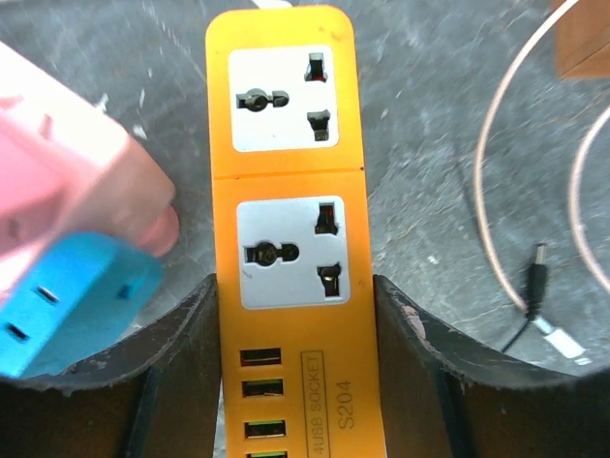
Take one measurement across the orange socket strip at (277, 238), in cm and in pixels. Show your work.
True size: about 4.8 cm
Edges: (216, 243), (368, 233)
Size in pixels = sqrt((368 - 216)^2 + (243 - 233)^2) = 152 px
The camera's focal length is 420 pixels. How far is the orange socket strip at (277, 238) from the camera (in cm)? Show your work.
Depth = focal length * true size / size in pixels = 420 * 4.8 / 152 = 13.3 cm
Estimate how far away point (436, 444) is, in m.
0.076
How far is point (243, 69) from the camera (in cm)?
13.3
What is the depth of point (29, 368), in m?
0.118
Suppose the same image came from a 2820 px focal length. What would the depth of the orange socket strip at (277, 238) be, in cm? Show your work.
Depth = focal length * true size / size in pixels = 2820 * 4.8 / 152 = 89.1 cm
